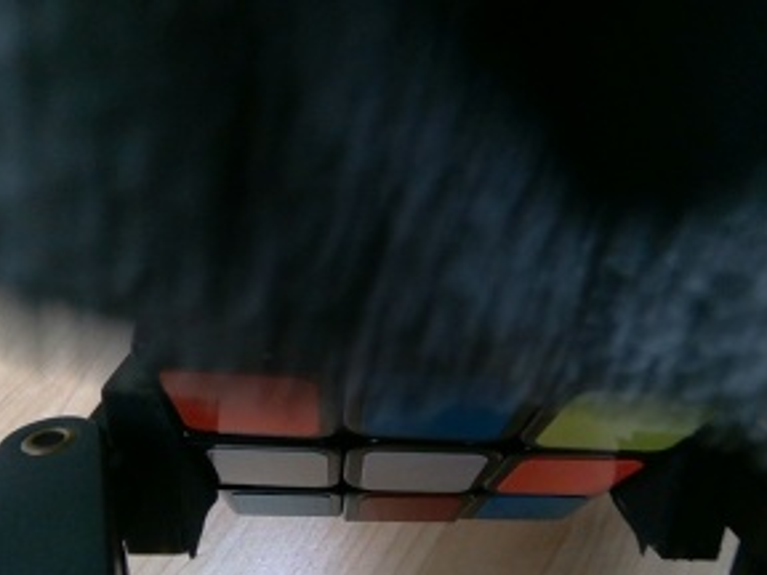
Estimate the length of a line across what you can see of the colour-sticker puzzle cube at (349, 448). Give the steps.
Actual span ~ 5.7 cm
Opposite edges: (184, 441), (645, 462)
Span in pixels = sqrt((645 - 184)**2 + (462 - 441)**2) = 461 px
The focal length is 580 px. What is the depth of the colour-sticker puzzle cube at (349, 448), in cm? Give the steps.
Distance from the camera = focal length * actual span / span in pixels = 580 * 5.7 / 461 = 7.2 cm
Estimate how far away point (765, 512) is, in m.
0.063
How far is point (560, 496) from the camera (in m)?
0.083
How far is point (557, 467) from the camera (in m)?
0.072
